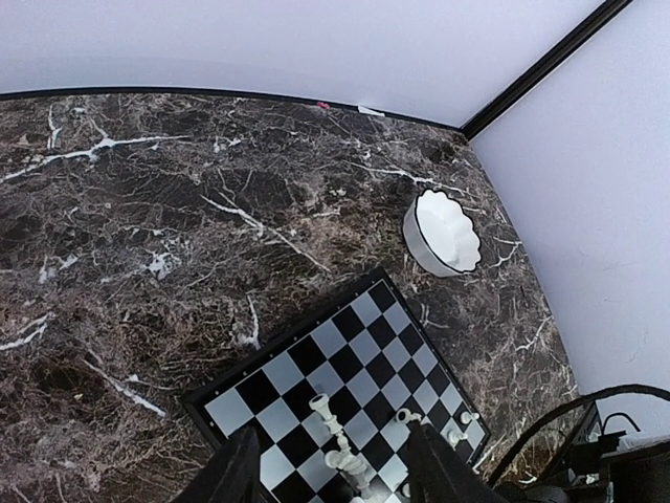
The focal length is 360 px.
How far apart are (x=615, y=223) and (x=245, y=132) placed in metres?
0.737

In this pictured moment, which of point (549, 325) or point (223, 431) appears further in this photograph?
point (549, 325)

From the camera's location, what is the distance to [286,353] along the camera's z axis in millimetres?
333

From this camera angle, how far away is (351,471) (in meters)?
0.296

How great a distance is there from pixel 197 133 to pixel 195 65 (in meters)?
0.114

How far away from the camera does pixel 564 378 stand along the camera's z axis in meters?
0.593

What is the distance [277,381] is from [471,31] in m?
0.636

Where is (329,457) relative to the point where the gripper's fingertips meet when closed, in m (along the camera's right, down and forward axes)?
(0.001, 0.137, 0.207)

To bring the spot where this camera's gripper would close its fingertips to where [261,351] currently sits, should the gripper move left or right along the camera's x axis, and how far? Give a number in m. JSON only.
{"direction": "left", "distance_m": 0.063}

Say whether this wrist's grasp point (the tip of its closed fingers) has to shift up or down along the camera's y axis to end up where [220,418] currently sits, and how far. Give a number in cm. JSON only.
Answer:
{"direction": "down", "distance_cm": 8.7}

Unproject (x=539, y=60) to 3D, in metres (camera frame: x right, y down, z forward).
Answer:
(0.490, -0.441, 0.642)

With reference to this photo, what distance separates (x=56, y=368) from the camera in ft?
0.771

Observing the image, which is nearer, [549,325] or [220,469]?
[220,469]

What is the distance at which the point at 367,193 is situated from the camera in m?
0.516

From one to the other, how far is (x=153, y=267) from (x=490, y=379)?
477 mm

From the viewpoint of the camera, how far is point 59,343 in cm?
24.5

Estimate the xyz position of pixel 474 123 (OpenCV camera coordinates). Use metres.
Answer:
(0.376, -0.328, 0.818)

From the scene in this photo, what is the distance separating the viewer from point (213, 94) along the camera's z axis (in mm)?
453

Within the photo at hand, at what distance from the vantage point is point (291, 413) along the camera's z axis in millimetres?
308

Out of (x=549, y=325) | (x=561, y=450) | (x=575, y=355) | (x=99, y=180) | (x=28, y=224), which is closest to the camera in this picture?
(x=28, y=224)

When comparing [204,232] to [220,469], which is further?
[204,232]

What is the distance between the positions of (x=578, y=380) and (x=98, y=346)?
92.3cm

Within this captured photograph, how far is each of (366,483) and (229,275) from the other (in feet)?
0.830

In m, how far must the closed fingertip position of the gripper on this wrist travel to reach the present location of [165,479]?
0.245

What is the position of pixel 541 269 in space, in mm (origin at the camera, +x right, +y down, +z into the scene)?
(510, 40, 746)

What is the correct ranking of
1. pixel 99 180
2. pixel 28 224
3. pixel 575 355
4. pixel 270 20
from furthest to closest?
pixel 575 355 > pixel 270 20 > pixel 99 180 > pixel 28 224

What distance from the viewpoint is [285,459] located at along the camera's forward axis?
0.934 feet
